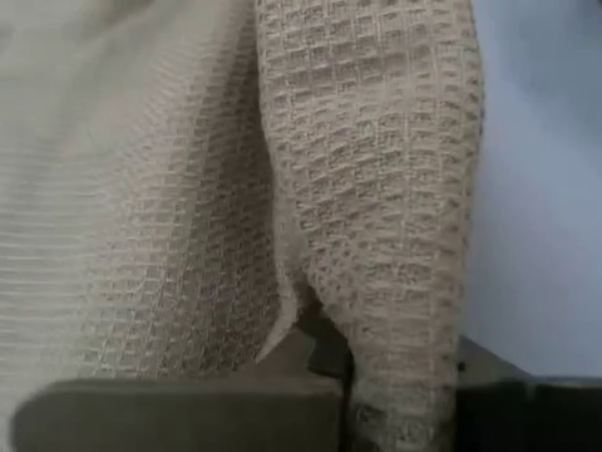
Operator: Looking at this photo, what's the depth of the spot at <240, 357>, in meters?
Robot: Maybe 0.106 meters.
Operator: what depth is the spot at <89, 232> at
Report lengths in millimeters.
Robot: The depth is 122 millimeters.
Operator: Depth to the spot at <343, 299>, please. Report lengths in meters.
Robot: Looks like 0.078 meters.
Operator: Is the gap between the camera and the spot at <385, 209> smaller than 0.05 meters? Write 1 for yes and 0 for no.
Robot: 0
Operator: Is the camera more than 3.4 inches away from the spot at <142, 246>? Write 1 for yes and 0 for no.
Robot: 1
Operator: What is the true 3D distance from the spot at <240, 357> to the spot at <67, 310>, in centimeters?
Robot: Roughly 4.9 centimeters in a straight line.
